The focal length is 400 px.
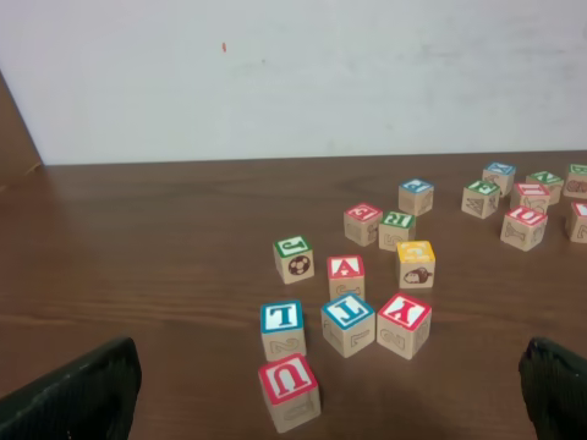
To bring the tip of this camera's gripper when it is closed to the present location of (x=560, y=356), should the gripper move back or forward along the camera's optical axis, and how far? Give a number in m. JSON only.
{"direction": "back", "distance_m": 0.018}

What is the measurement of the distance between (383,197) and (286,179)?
0.144 m

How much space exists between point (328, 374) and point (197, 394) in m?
0.092

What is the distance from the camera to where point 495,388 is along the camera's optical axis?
0.253 metres

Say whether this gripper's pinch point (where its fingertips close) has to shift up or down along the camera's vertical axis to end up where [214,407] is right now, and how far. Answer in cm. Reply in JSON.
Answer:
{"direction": "down", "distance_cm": 9.2}

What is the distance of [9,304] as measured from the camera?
39.2 centimetres

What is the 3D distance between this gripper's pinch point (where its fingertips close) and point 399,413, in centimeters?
18.8

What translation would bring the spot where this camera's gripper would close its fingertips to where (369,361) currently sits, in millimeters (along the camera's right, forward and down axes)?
(49, 191, 69)

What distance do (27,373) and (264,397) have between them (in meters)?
0.193

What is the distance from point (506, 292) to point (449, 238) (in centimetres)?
8.9

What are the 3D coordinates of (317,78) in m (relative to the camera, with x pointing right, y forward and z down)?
(0.035, 0.566, -0.202)

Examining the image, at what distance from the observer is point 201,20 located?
554 millimetres

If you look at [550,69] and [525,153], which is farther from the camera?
[525,153]

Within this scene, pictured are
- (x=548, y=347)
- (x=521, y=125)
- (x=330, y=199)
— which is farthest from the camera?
(x=521, y=125)

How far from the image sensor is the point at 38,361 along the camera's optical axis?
32.6 centimetres

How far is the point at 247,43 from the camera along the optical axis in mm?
558

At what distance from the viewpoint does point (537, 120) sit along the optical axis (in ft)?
1.780

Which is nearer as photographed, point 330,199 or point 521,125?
point 330,199

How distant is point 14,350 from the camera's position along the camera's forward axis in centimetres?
34.0

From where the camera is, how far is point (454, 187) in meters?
0.491

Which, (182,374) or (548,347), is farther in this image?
(182,374)

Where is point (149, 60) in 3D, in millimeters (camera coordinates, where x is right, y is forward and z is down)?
(-208, 596, -233)

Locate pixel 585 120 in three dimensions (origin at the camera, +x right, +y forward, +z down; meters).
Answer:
(0.418, 0.530, -0.143)

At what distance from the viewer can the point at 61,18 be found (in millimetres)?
589

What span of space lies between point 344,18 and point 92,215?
1.369ft

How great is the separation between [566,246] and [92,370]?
1.386 feet

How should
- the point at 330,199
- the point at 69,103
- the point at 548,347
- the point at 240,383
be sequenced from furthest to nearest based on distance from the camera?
the point at 69,103, the point at 330,199, the point at 240,383, the point at 548,347
